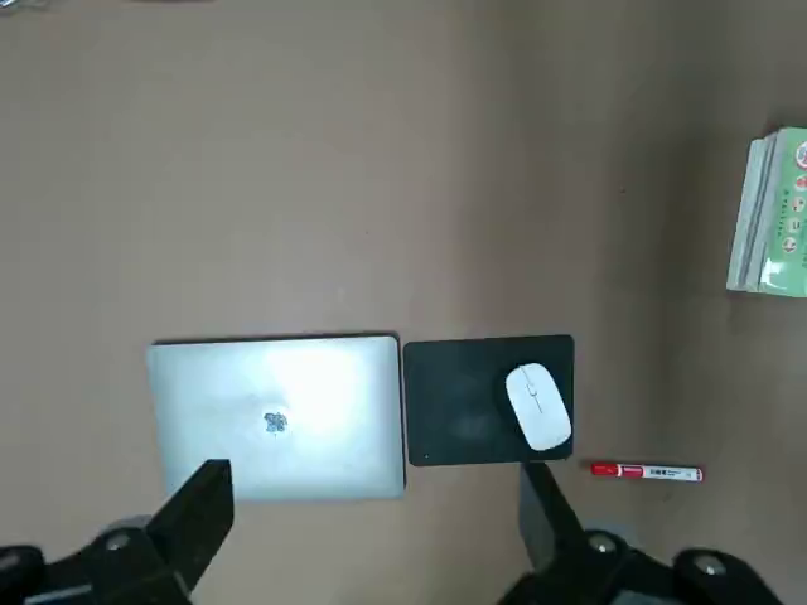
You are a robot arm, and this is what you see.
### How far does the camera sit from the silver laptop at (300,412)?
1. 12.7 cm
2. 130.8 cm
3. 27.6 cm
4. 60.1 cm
4.

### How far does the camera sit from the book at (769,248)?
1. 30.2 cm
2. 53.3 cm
2.

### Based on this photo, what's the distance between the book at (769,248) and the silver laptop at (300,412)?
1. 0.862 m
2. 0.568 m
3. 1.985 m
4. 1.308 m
2.

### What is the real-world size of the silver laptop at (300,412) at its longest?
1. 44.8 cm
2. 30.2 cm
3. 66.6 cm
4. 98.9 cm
2.

